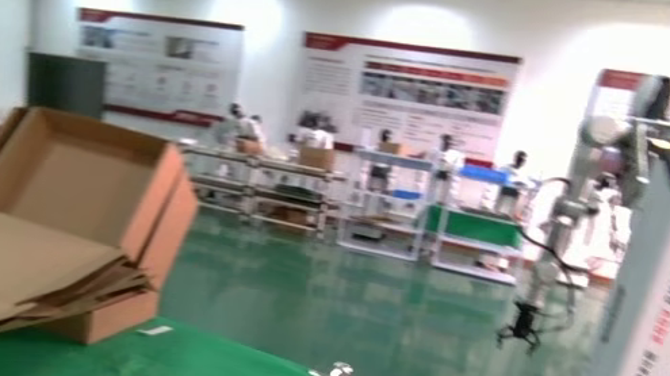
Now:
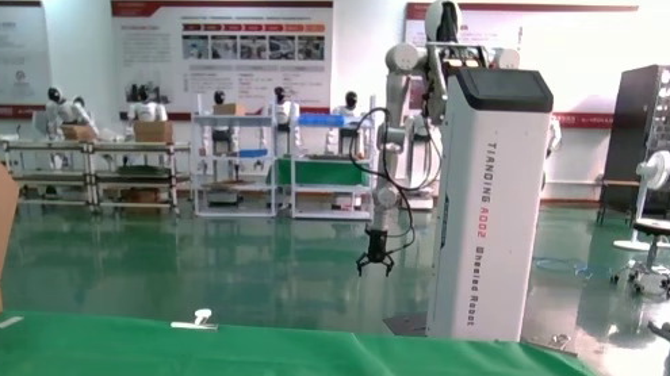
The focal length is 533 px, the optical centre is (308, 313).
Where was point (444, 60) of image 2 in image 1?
[648, 139]
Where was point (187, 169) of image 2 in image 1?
[339, 198]
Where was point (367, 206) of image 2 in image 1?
[513, 270]
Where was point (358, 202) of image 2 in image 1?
[503, 263]
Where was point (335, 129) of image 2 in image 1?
[495, 185]
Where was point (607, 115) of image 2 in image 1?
out of view
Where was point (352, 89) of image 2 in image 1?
[523, 149]
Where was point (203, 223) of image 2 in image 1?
[342, 253]
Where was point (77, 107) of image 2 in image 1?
[253, 124]
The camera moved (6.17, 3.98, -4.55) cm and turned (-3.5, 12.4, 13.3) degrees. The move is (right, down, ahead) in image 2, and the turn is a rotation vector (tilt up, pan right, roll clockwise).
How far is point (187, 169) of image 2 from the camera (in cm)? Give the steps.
Match in image 1: (339, 198)
Lens distortion: small
Corrected for the turn = (339, 198) rotated by (3.5, -12.4, -13.3) degrees = (191, 171)
Parallax in x = 191 - 187 = 4 px, too small to triangulate
Depth by eye: about 571.1 cm
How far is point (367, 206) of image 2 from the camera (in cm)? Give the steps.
Match in image 1: (513, 270)
Lens distortion: small
Corrected for the turn = (513, 270) rotated by (3.5, -12.4, -13.3) degrees = (373, 209)
Parallax in x = 373 - 367 = 6 px, too small to triangulate
Depth by eye: about 528.3 cm
